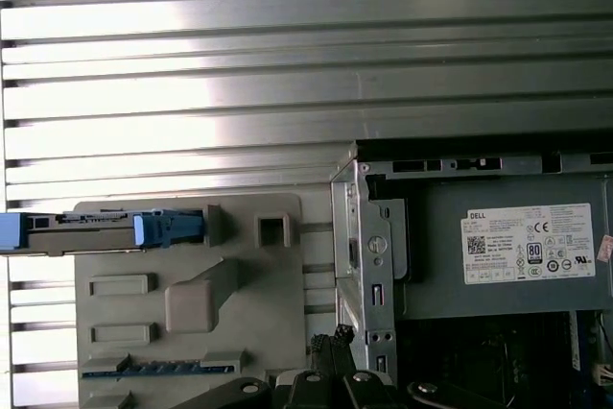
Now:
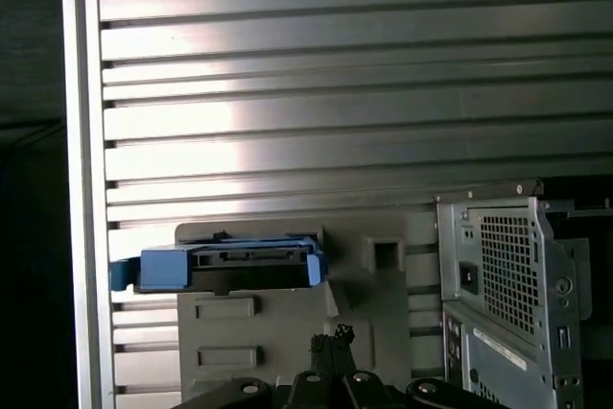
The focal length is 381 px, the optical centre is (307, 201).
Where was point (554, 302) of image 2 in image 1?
[368, 261]
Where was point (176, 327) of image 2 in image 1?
[74, 305]
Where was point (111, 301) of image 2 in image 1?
[10, 280]
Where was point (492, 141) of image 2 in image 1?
[390, 122]
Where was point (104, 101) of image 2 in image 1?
[4, 80]
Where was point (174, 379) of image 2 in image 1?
[73, 357]
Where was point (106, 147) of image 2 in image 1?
[6, 126]
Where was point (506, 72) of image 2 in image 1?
[404, 55]
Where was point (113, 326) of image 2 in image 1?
[11, 305]
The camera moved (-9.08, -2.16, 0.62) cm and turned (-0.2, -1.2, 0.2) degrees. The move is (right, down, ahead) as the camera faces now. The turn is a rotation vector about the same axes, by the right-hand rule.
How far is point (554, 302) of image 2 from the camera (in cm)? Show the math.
Same point in image 1: (368, 261)
Lens distortion: small
With the camera's turn undone = (368, 261) rotated by (0.2, 1.2, -0.2) degrees = (376, 260)
Shift in x = 376 - 554 = -178 px
Pixels from centre = 376 - 307 = 69 px
Depth = (focal length * move right - pixels from centre * move ahead) / shift = (381 * (-9.08) - 69 * 0.62) / (-178) = (-3459.48 - 42.78) / (-178) = -3502.26 / (-178) = 19.7 cm
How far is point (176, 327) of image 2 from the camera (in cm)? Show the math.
Same point in image 1: (74, 305)
Lens distortion: small
With the camera's turn undone = (74, 305) rotated by (0.2, 1.2, -0.2) degrees = (85, 303)
Shift in x = 85 - 176 = -91 px
Pixels from centre = 85 - 307 = -222 px
Depth = (focal length * move right - pixels from centre * move ahead) / shift = (381 * (-9.08) - (-222) * 0.62) / (-91) = (-3459.48 - (-137.64)) / (-91) = -3321.84 / (-91) = 36.5 cm
